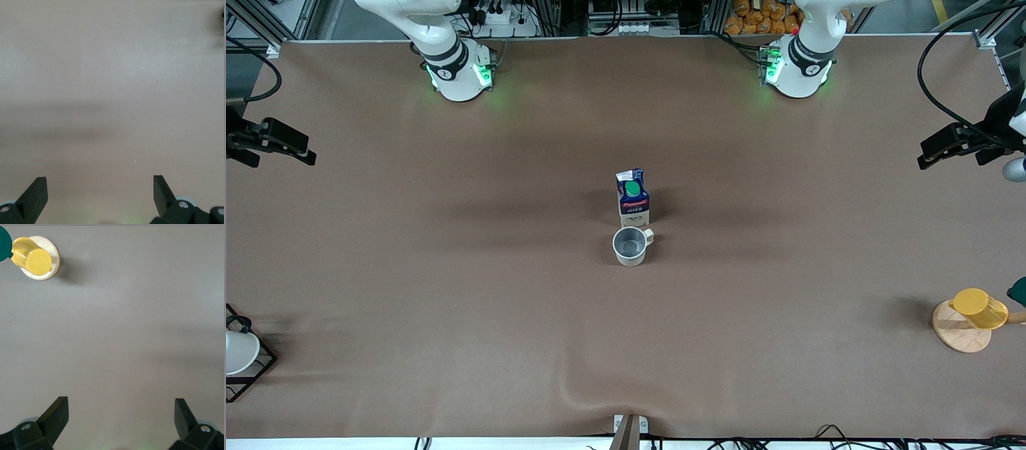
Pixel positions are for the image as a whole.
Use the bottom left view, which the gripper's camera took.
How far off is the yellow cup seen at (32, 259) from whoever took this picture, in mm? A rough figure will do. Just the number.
429
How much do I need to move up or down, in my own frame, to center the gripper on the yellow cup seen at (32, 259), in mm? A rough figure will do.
up 231
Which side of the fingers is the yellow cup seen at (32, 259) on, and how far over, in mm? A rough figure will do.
left 231
